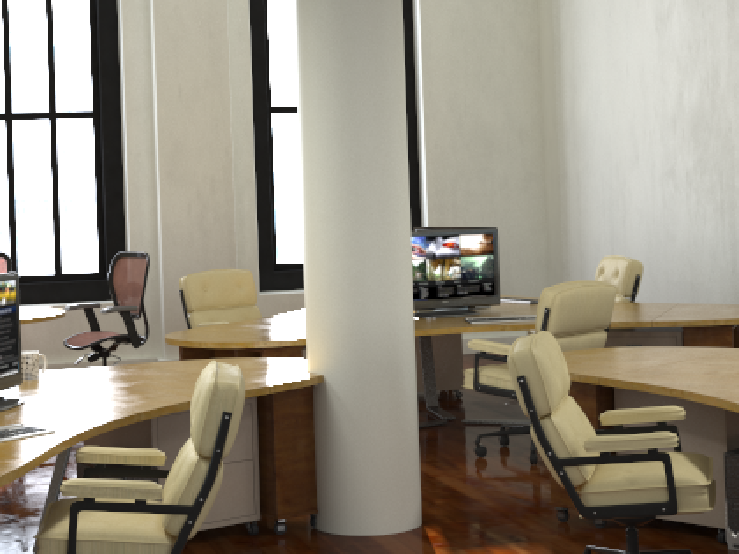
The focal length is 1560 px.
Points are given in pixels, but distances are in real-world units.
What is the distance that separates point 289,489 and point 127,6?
7156 millimetres

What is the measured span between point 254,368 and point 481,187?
7.08 metres

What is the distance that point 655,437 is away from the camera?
582cm

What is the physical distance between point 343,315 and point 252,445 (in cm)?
75

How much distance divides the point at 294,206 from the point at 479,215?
321 inches

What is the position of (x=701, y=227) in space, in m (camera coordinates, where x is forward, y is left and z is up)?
(11.87, -2.46, 0.38)

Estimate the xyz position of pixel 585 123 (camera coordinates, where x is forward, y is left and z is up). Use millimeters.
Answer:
(13722, -1867, 1345)

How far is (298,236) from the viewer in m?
22.4

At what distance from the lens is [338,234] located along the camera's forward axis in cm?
727

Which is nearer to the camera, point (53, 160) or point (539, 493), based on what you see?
point (539, 493)

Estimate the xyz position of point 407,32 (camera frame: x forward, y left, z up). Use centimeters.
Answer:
(1439, -34, 227)

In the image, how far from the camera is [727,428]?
699 cm

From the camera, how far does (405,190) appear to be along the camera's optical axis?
292 inches

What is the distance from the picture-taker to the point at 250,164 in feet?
45.4

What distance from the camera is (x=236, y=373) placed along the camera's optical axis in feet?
17.8

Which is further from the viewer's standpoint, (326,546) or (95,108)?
(95,108)

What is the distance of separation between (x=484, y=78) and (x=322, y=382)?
7.53 metres

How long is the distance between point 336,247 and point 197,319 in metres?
3.98

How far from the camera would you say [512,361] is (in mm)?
5968

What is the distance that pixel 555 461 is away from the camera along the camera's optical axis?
5.93 metres

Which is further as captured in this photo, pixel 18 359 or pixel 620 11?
pixel 620 11

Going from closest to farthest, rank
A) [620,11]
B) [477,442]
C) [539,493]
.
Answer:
[539,493] < [477,442] < [620,11]

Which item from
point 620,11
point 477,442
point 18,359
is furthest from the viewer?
point 620,11
